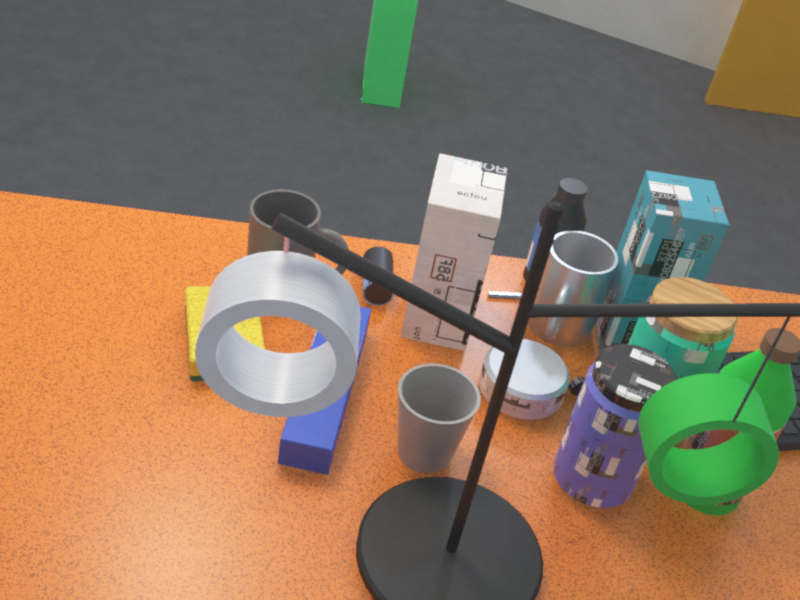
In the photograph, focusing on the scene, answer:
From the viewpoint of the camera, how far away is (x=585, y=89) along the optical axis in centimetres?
334.8

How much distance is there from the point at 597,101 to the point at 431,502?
262.8 cm

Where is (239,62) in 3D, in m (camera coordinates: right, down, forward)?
(-0.492, -0.728, 3.131)

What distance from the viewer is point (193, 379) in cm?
95.4

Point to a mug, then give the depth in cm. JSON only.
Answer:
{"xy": [573, 285], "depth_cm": 102.2}

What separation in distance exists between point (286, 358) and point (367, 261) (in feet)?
0.33

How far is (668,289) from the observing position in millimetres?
929

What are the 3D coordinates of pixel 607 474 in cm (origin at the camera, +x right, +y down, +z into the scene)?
(17.9, 15.0, 88.0)

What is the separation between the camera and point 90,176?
2.57 meters

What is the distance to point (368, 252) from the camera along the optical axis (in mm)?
1103

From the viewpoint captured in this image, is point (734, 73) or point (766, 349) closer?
point (766, 349)

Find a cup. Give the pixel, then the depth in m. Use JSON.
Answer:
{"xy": [438, 403], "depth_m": 0.932}

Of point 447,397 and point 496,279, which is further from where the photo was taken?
point 496,279

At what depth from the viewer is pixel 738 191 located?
3001mm

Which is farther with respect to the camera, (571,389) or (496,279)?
(496,279)

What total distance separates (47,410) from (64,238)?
24.9 cm

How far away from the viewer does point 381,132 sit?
294.6 centimetres

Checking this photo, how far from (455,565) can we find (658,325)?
28.1 centimetres

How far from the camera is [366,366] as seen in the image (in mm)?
1008
